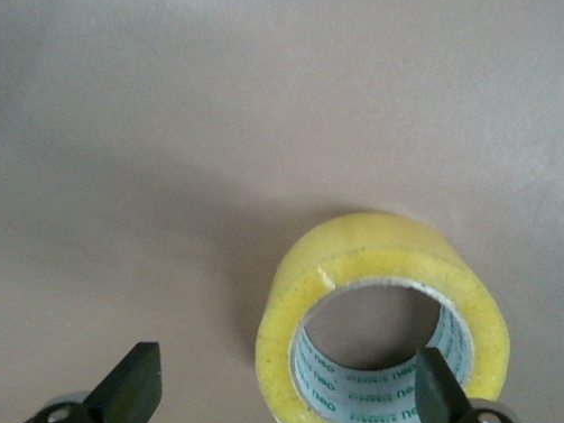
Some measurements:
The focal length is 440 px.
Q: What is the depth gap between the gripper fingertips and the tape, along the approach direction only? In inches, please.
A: 1.7in
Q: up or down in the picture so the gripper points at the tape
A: down
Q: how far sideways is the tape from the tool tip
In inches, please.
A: right: 1.2in
